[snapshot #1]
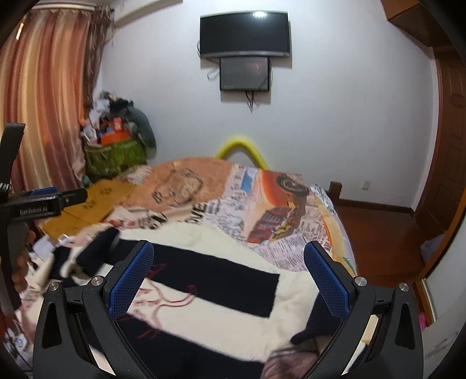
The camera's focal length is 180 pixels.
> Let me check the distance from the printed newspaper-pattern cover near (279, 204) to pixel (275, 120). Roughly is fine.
100cm.
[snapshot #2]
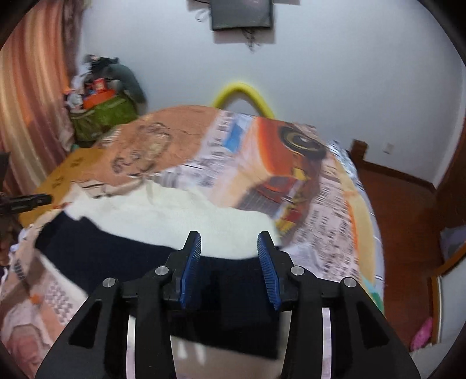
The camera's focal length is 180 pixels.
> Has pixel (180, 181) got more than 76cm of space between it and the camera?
No.
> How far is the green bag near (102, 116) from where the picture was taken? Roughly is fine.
109cm.
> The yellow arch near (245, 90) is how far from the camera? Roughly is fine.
113cm.
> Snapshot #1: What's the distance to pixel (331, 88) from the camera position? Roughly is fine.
109cm.
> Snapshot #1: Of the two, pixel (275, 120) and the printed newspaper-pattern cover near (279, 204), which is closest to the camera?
The printed newspaper-pattern cover near (279, 204).
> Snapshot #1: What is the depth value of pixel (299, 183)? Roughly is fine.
73cm.
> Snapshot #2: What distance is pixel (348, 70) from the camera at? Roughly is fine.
78cm.
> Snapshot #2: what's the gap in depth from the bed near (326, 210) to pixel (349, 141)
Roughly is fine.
86cm.
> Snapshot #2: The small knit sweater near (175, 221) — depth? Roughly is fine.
26cm.
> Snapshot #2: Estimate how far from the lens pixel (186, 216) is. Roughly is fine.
27cm.
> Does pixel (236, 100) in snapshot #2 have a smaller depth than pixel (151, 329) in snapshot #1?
No.
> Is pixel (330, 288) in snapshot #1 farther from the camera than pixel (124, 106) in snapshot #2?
No.
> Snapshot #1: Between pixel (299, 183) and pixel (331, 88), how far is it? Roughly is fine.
104cm.
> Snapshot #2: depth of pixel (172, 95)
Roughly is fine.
130cm.
